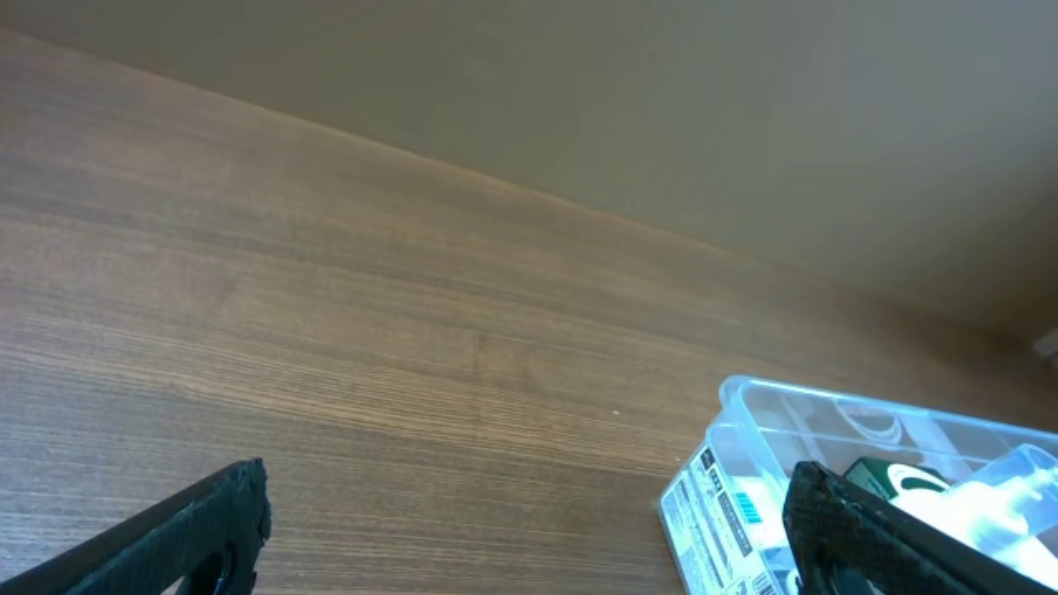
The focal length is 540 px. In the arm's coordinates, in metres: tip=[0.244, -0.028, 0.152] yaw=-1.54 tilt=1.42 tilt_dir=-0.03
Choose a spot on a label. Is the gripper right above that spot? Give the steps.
Label: pixel (726, 506)
Spot straight below the gripper: below the picture
Gap right in the picture ≈ 0.144 m
Gap up in the picture ≈ 0.099 m
Picture right, in the arm's axes = (cos(yaw), sin(yaw)) = (cos(-1.54), sin(-1.54)) = (0.031, -1.000)
Picture up, in the arm's axes = (-sin(yaw), cos(yaw)) = (1.000, 0.031)
Move = gap right * picture right + gap up * picture up = 0.144 * (0.031, -1.000) + 0.099 * (1.000, 0.031) = (0.103, -0.141) m
Goal = tip + move = (0.244, -0.028) + (0.103, -0.141) = (0.347, -0.169) m
Distance to move = sqrt(0.103^2 + (-0.141)^2) = 0.175 m
Lined up (within 0.02 m)? 0.175 >= 0.02, so no
